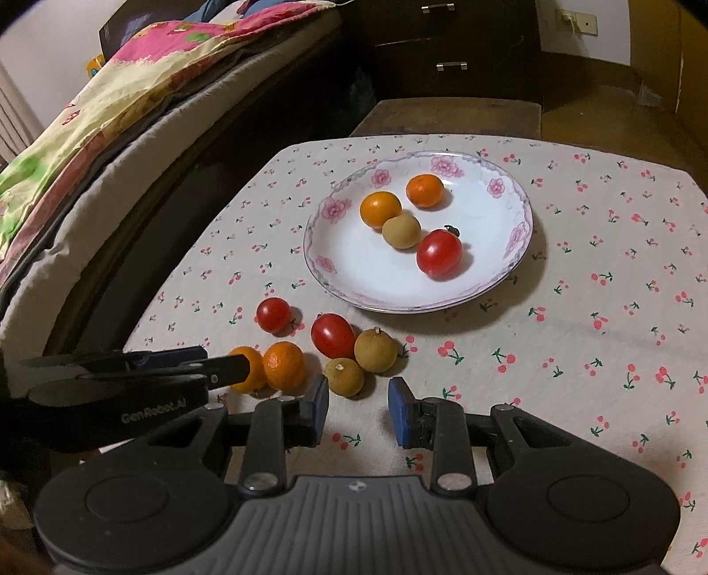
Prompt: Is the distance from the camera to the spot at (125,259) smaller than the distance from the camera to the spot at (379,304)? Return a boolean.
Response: False

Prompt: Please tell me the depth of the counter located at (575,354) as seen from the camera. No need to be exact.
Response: Approx. 7 in.

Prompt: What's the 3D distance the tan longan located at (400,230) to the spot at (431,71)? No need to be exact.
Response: Approx. 35 in.

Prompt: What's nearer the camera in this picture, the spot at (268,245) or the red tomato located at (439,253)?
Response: The red tomato located at (439,253).

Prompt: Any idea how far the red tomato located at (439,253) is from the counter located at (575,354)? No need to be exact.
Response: Approx. 5 in.

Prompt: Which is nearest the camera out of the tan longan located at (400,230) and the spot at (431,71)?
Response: The tan longan located at (400,230).

